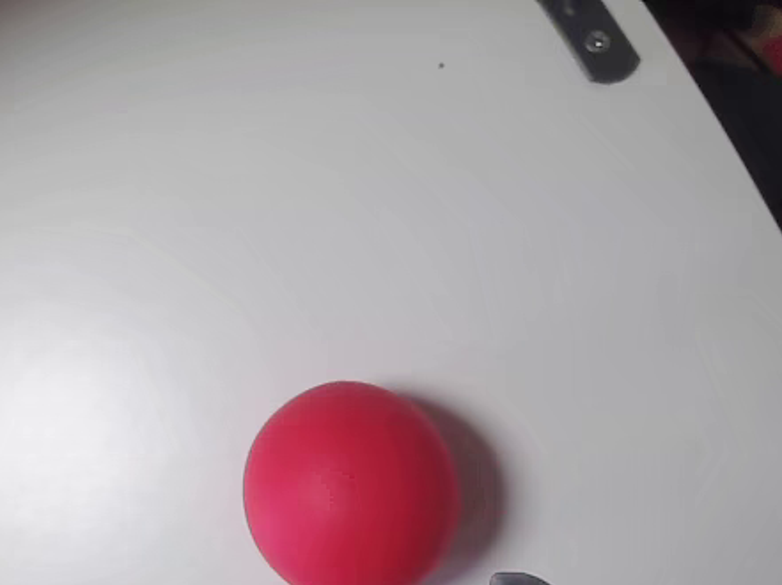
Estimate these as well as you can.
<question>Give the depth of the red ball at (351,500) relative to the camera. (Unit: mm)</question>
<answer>247 mm</answer>
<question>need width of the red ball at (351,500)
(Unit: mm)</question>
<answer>59 mm</answer>
